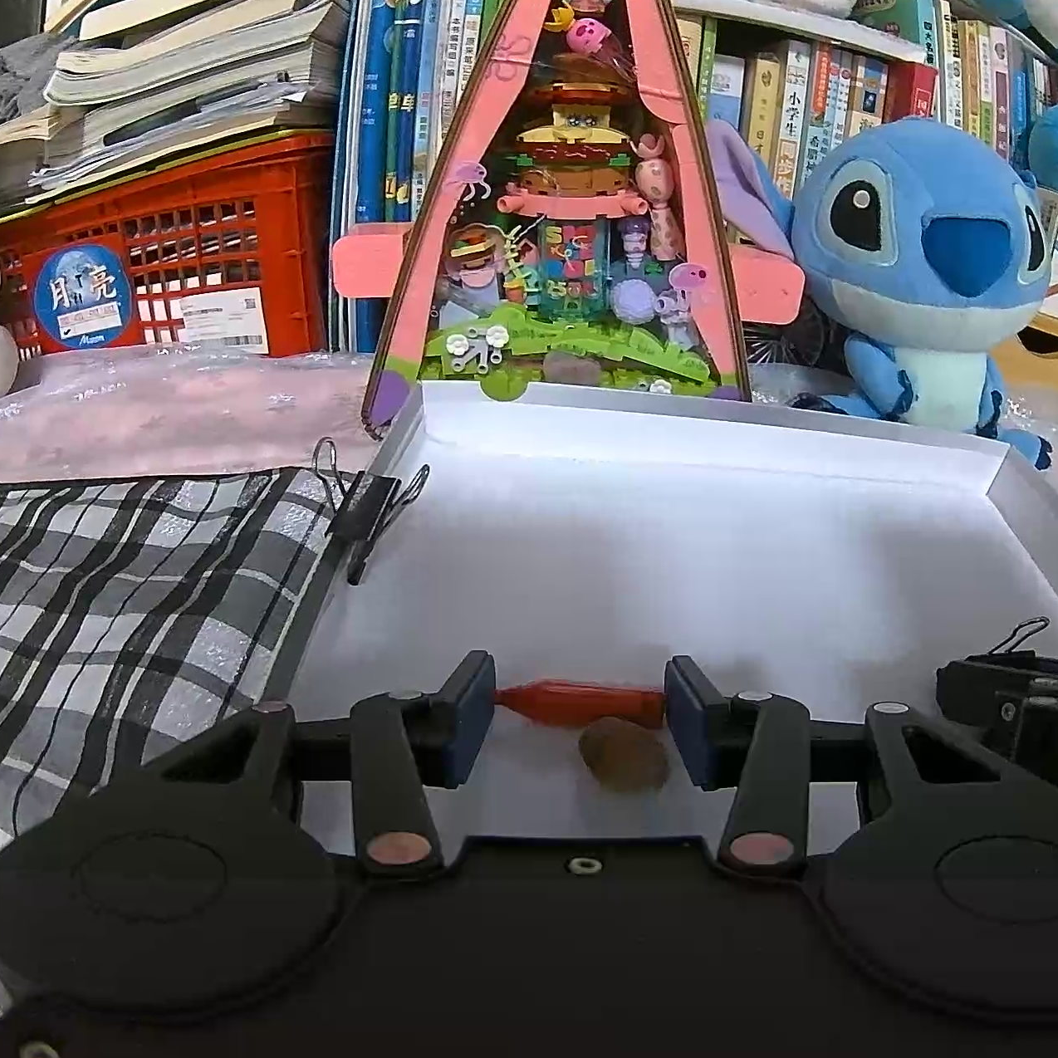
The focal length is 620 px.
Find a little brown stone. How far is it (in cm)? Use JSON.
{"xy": [624, 754], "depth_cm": 14.9}
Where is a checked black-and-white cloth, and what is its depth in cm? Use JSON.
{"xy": [107, 595], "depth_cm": 17.4}
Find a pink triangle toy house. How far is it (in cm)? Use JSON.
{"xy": [572, 237], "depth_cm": 24.7}
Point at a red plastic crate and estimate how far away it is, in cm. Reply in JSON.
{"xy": [173, 254], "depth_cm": 29.4}
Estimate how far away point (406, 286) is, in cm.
24.1
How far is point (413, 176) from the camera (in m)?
0.30
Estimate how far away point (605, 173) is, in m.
0.23
